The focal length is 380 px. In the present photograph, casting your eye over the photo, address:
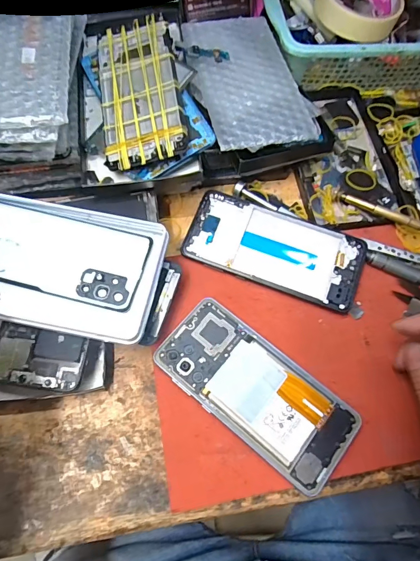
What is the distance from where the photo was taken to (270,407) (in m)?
0.295

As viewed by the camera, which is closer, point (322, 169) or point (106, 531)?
point (106, 531)

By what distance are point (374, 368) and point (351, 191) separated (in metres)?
0.175

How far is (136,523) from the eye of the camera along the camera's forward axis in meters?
0.274

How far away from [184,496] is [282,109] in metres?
0.330

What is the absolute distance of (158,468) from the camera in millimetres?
287

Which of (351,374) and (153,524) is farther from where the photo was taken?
(351,374)

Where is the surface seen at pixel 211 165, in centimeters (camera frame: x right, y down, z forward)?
(0.2, -11.4, 38.2)

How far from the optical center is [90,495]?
10.97 inches

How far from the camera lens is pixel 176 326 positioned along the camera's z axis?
12.65 inches

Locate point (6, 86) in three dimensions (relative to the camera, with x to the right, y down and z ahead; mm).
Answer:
(-148, -141, 278)

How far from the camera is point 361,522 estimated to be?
409mm

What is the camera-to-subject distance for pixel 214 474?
0.283 metres

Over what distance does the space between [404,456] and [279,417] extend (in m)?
0.100

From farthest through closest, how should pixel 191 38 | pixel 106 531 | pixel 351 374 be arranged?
pixel 191 38 > pixel 351 374 > pixel 106 531

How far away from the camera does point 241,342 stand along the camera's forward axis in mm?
317

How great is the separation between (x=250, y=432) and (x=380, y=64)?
15.22 inches

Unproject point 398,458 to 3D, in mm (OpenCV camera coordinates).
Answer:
(143, 136, 292)

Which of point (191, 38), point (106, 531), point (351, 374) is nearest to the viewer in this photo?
point (106, 531)

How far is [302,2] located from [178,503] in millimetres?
487

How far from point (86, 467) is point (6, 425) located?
0.234 ft

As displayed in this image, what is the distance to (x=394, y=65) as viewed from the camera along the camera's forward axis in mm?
401

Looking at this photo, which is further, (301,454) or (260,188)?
(260,188)
